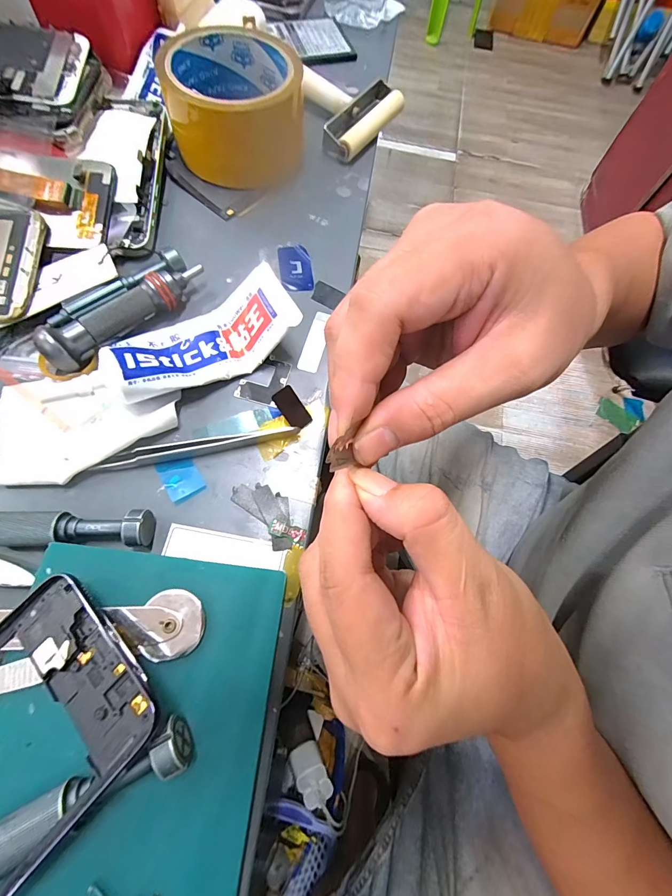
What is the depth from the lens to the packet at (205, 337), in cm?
20.6
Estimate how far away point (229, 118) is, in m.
0.237
